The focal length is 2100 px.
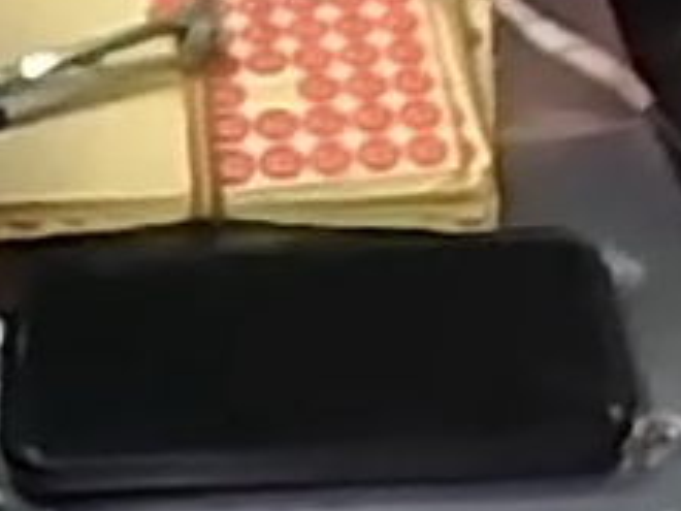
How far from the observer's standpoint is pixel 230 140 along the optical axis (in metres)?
0.627

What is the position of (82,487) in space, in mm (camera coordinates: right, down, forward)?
(-69, 62, 555)

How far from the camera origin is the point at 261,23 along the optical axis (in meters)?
0.663

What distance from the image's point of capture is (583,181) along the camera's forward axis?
0.658m

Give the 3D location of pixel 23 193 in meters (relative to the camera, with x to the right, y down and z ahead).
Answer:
(-0.092, -0.018, 0.609)

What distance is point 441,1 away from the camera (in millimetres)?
679

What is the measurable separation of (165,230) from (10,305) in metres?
0.050

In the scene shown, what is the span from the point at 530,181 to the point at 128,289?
0.436 feet

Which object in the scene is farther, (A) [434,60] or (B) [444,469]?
(A) [434,60]

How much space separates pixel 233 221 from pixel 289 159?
2.5 centimetres

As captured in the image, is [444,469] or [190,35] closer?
[444,469]

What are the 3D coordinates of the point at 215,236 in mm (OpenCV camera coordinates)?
(-37, -5, 615)

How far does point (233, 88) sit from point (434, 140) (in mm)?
63

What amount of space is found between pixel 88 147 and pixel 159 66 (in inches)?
1.49

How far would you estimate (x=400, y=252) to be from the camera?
0.619 metres

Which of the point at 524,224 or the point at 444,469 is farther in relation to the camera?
the point at 524,224

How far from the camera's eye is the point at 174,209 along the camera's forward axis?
61.7 centimetres

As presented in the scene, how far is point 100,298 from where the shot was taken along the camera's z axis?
604mm

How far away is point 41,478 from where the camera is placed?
0.550 meters

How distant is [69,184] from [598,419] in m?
0.167

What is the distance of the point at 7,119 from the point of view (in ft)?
2.049
